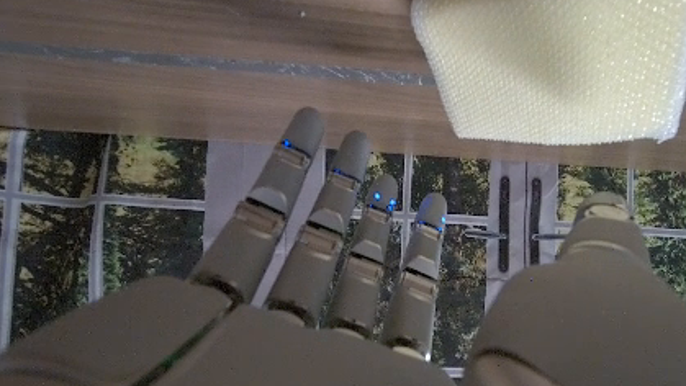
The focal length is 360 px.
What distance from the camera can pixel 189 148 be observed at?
0.52 m

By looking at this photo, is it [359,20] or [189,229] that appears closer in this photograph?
[359,20]

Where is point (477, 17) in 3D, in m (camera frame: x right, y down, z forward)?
(0.055, -0.064, 0.148)

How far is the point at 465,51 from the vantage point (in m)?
0.16

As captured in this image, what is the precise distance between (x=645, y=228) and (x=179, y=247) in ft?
2.14

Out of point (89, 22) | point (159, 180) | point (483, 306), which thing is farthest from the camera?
point (159, 180)

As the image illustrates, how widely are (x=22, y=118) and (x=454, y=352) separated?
0.57 m

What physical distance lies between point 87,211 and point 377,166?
374mm

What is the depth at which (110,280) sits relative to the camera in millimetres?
507

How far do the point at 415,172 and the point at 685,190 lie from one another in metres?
0.41

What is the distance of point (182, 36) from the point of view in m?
0.23

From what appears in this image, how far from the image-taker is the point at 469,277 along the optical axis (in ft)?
1.56

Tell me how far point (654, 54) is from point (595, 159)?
0.38 meters

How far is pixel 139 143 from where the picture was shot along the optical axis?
1.719 feet

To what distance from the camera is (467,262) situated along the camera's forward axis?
0.48 metres

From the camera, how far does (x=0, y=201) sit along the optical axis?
0.53 m

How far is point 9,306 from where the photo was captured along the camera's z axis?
0.52 m

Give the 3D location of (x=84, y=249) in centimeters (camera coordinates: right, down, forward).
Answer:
(-31.8, 7.1, 51.0)

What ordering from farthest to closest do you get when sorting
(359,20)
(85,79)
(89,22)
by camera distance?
1. (85,79)
2. (89,22)
3. (359,20)

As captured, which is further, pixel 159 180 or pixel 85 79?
pixel 159 180

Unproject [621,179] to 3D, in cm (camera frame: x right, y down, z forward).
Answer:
(40.5, -2.1, 47.8)

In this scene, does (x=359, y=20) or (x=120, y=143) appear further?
(x=120, y=143)

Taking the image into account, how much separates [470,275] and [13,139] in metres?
0.60
